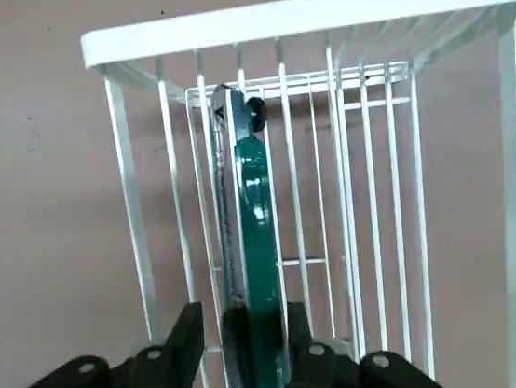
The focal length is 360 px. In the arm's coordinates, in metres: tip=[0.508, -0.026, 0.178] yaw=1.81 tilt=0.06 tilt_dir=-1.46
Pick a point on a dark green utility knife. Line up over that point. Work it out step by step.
Dark green utility knife: at (251, 207)
Going straight down, the gripper lands at: (246, 317)
Error right in the picture ~ 0.003 m
Error up in the picture ~ 0.048 m
Picture right, in the arm's axes = (cos(yaw), sin(yaw)) = (cos(1.81), sin(1.81)) = (-0.237, 0.972)
Picture up, in the arm's axes = (-sin(yaw), cos(yaw)) = (-0.972, -0.237)
Move = error right * picture right + error up * picture up = 0.003 * (-0.237, 0.972) + 0.048 * (-0.972, -0.237) = (-0.047, -0.008) m
Target = tip + move = (0.508, -0.026) + (-0.047, -0.008) = (0.461, -0.034) m
Length of the move = sqrt((-0.047)**2 + (-0.008)**2) = 0.048 m
Lined up before moving (within 0.02 m)? 0.048 >= 0.02, so no
